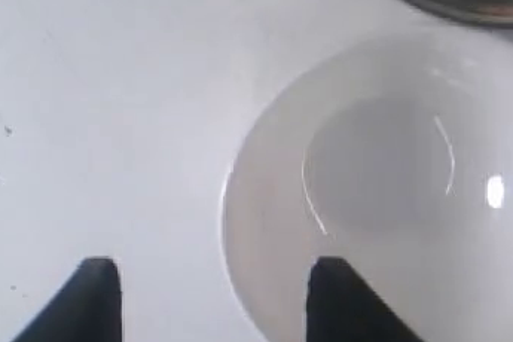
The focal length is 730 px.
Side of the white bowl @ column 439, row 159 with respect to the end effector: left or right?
right
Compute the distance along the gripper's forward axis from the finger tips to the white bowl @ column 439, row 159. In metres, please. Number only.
0.145
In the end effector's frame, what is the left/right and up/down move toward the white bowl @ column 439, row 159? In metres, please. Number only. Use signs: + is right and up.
0.085, -0.038
